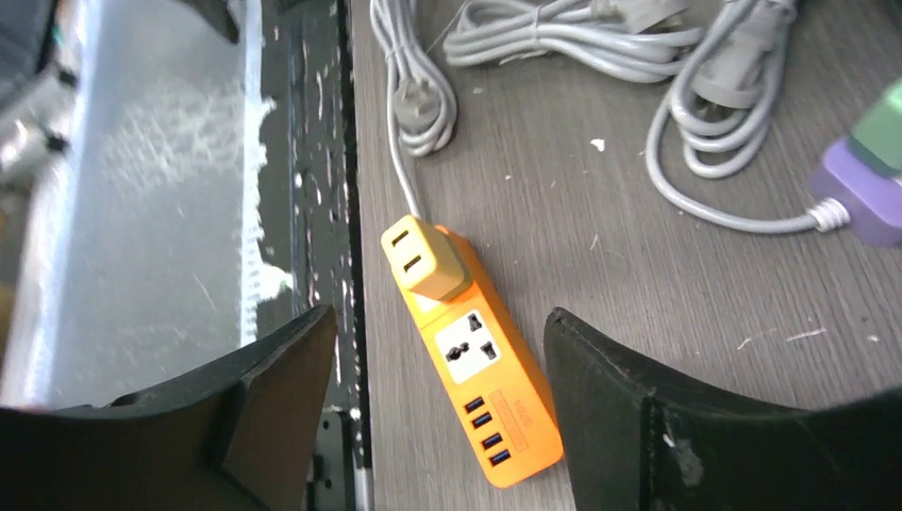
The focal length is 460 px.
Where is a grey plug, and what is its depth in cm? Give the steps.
Location: (418, 101)
Opposite edges: (416, 82), (416, 132)
Apparent size = 132 - 82 = 50 px
Real size ~ 3.7 cm
Depth = focal length * real size / apparent size = 460 * 3.7 / 50 = 34.0 cm
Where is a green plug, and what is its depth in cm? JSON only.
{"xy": [874, 141], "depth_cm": 18.6}
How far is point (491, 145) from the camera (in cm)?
33.2
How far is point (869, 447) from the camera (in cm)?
3.8
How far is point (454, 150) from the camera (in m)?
0.35
